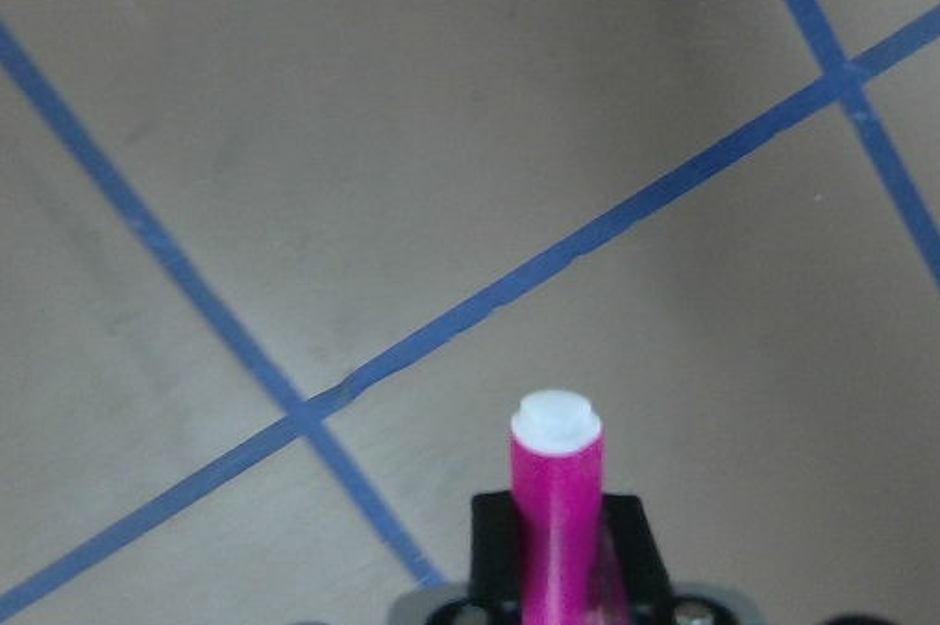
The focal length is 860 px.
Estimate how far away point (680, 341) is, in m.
0.332
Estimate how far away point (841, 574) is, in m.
0.361
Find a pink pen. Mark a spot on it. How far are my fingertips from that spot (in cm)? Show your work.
Where the fingertips would meet: at (555, 548), depth ≈ 16.0 cm
Pink pen: at (556, 424), depth ≈ 14.3 cm
Ahead = object depth - fingertip depth = 14.3 - 16.0 = -1.7 cm
Right of the fingertips ≈ -0.1 cm
Down from the fingertips ≈ -2.7 cm
Total distance = √(ahead² + right² + down²) = √((-1.7)² + (-0.1)² + (-2.7)²) = 3.2 cm
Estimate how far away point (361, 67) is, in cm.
30.0
